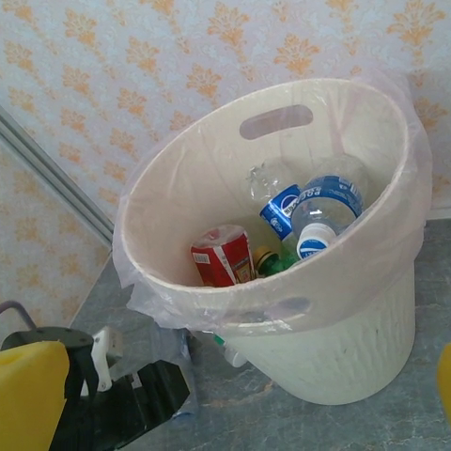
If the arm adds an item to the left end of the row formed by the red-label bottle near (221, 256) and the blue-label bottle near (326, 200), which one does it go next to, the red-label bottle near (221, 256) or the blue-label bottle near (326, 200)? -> the red-label bottle
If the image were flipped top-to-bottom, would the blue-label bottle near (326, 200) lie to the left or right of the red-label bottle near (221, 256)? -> right
